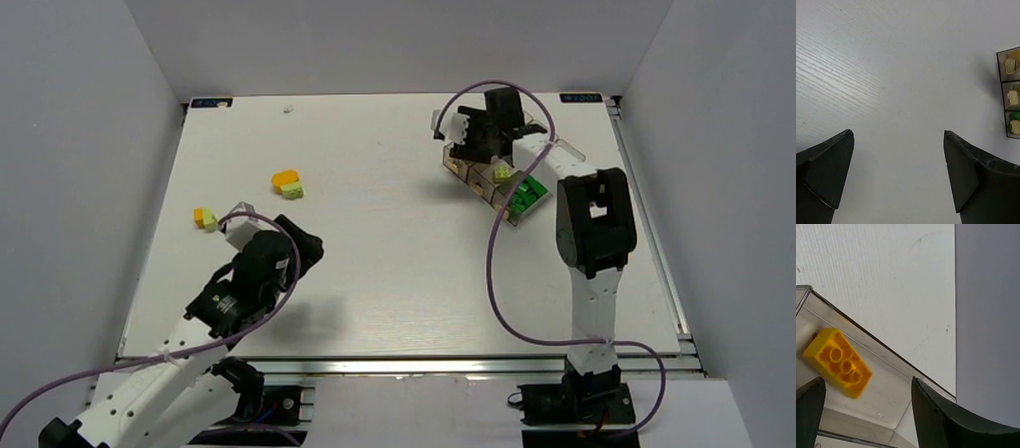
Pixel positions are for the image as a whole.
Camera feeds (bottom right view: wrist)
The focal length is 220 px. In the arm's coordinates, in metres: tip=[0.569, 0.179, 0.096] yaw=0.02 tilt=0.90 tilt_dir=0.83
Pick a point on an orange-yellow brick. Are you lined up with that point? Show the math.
Orange-yellow brick: at (838, 364)
Where the gripper would land if lowered straight down: (835, 366)
Gap right in the image: about 0.003 m
Gap up in the image: about 0.002 m
Image right, in the arm's axes = (cos(yaw), sin(yaw)) = (cos(0.02), sin(0.02)) = (1.000, 0.020)
Image up, in the arm's axes = (-sin(yaw), cos(yaw)) = (-0.020, 1.000)
Move = gap right * image right + gap up * image up = 0.003 * (1.000, 0.020) + 0.002 * (-0.020, 1.000) = (0.003, 0.002) m
New position = tip + move = (0.569, 0.179) + (0.003, 0.002) = (0.572, 0.181) m
Distance to move = sqrt(0.003^2 + 0.002^2) = 0.004 m
Lined up (within 0.02 m)? 0.004 < 0.02, so yes
